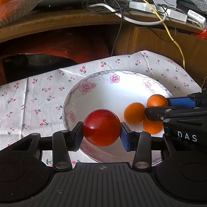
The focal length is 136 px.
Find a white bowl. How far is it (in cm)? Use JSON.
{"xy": [103, 87], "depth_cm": 24.8}
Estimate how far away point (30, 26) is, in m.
0.20
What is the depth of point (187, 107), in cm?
15.5
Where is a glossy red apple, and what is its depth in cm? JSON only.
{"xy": [101, 127], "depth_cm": 12.5}
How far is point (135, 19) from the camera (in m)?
0.27
